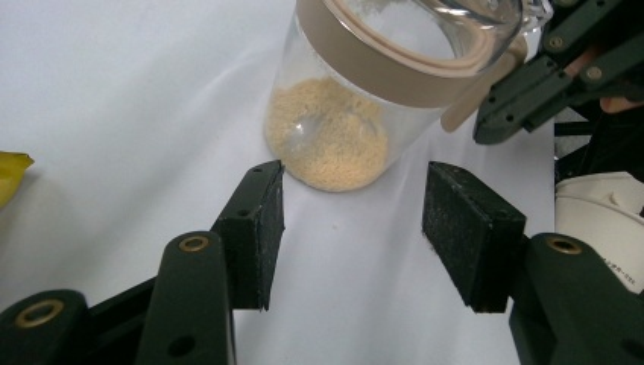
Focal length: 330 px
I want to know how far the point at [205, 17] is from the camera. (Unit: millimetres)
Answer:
The point at [205, 17] lies at roughly 213 mm from the camera.
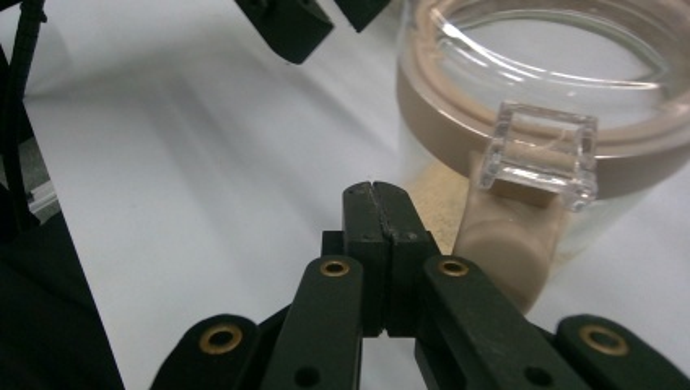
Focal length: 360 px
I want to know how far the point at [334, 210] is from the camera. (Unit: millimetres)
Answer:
The point at [334, 210] lies at roughly 180 mm from the camera.
